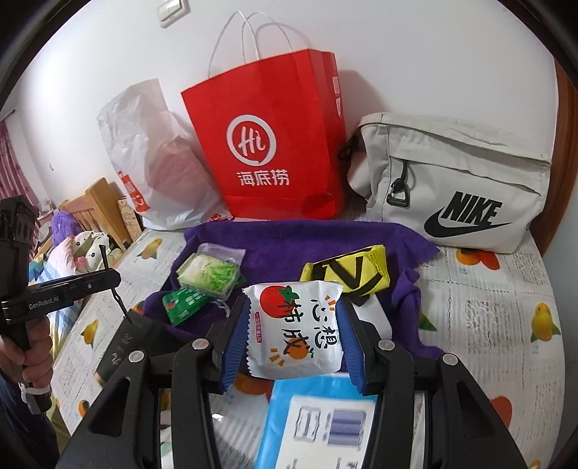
Q1. Let me know the depth of the spot at pixel column 214, row 186.
A1. 425 mm

Q2. Quick check: how far is the spot at pixel column 204, row 377 from the spot at pixel column 214, row 186?
A2. 421 mm

Q3. What depth does the camera see the spot at pixel column 330, row 106 at?
A3. 263 mm

Q4. I'd like to know which is nearer the camera: the spot at pixel column 204, row 377 or the spot at pixel column 314, row 133.
A4. the spot at pixel column 204, row 377

Q5. how far between the spot at pixel column 314, row 133 and the spot at pixel column 393, row 272
A5. 202 mm

Q6. What's the range from the camera to the spot at pixel column 475, row 235?
A6. 237 mm

Q7. Along the viewing direction, how far away is the spot at pixel column 320, row 100?
A7. 237 mm

Q8. depth of the spot at pixel column 393, row 272
A8. 248 mm

